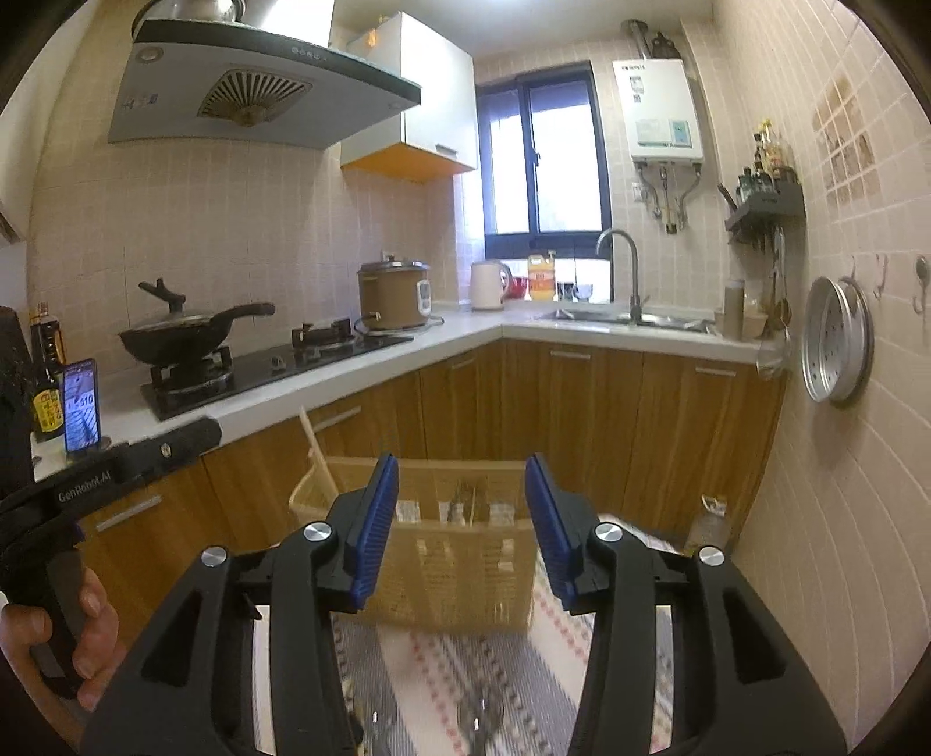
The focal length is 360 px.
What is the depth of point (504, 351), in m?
1.319
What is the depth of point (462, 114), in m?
1.325
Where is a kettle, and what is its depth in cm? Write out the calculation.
Location: (489, 285)
Edge pixels: (469, 285), (510, 285)
Apparent span = 510 − 469 = 41 px
True span ≈ 19.5 cm
Depth = focal length × true span / apparent span = 360 × 19.5 / 41 = 171.2 cm
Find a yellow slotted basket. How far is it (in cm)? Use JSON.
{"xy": [465, 581], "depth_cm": 23.6}
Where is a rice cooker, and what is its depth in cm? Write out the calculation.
Location: (395, 293)
Edge pixels: (359, 295), (431, 290)
Apparent span = √((431 − 359)² + (295 − 290)²) = 72 px
True span ≈ 26.5 cm
Depth = focal length × true span / apparent span = 360 × 26.5 / 72 = 132.5 cm
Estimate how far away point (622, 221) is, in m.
1.459
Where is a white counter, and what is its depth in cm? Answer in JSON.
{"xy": [465, 331], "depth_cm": 116.5}
